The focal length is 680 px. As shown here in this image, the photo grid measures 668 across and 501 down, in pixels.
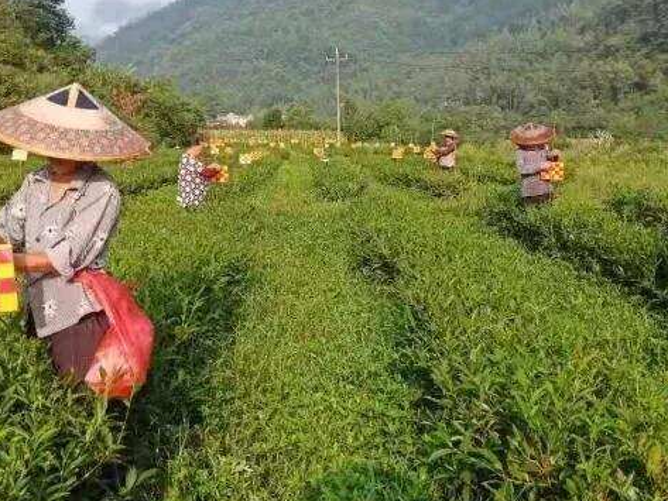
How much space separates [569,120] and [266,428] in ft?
245

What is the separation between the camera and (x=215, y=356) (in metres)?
5.46

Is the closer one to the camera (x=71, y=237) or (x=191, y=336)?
(x=71, y=237)

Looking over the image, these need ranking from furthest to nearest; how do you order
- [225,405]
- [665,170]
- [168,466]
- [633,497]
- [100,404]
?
[665,170] → [225,405] → [168,466] → [100,404] → [633,497]

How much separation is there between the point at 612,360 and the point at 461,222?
5.57m

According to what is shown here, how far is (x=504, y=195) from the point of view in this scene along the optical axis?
12.0 metres

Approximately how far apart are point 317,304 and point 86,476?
4084 mm

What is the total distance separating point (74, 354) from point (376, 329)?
330 cm

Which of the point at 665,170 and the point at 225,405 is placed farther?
the point at 665,170

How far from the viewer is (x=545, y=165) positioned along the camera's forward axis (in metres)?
9.86

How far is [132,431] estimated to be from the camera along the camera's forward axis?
403 cm

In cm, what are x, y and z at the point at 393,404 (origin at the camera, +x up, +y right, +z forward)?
(-101, 39, 458)

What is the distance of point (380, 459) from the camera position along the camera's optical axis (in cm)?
385

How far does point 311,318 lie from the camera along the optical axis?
633 centimetres

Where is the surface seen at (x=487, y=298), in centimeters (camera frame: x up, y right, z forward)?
(-34, 110, 488)

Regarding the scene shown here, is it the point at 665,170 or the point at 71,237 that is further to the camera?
the point at 665,170

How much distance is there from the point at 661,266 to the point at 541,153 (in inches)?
148

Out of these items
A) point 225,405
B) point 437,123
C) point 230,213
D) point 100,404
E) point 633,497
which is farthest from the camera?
point 437,123

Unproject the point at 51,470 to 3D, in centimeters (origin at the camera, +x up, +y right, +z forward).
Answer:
(-87, -113, 279)

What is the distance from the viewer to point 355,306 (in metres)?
6.71

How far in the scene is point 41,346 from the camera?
3467 millimetres

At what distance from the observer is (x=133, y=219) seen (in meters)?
8.08

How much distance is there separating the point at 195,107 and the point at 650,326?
45.9 metres
